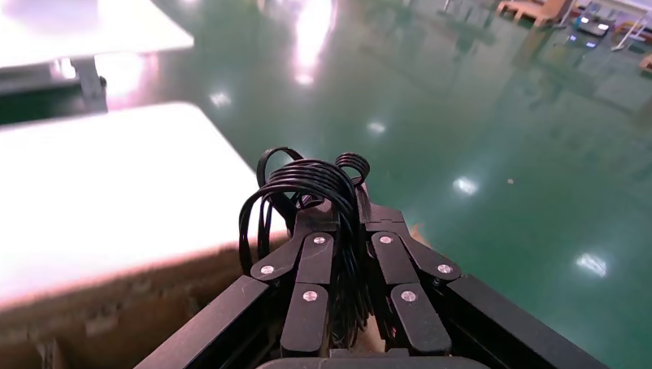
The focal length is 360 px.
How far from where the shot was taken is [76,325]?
190 millimetres

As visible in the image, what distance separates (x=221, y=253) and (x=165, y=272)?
0.034m

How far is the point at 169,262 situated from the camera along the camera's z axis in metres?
0.207

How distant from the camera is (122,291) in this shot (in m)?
0.196

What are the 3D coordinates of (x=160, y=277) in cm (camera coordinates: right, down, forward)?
(-9.7, 5.5, 20.5)

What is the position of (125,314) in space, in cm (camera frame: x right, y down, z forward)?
(-11.7, 7.6, 20.3)

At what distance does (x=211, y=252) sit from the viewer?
8.58 inches

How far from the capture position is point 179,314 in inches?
8.93

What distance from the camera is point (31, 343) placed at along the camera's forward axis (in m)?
0.182

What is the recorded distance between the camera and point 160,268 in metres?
0.205

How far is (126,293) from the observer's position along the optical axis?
19.8 centimetres

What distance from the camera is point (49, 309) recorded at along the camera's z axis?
0.592ft

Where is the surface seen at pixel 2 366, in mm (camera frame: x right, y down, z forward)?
(-172, 96, 183)
